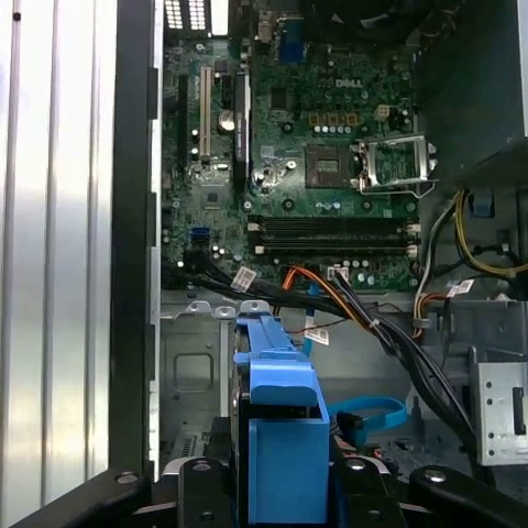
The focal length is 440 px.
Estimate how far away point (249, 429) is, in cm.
11.3
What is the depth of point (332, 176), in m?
0.414
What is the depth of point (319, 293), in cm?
36.9
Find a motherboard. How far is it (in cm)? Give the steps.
Pixel: (293, 142)
Endpoints: (282, 276), (301, 34)
Size in the image = √((301 - 282)² + (276 - 34)²) = 243 px
True size ≈ 21.8 cm
Distance = focal length × true size / size in the image = 440 × 21.8 / 243 = 39.5 cm
